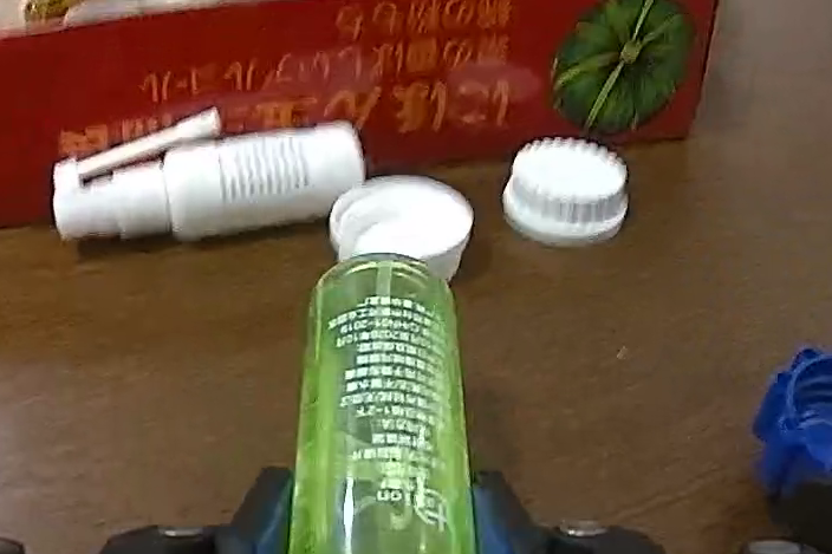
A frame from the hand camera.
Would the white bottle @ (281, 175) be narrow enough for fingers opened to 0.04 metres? yes
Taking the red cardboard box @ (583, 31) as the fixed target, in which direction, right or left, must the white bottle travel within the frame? right
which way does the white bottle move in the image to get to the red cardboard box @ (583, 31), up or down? up
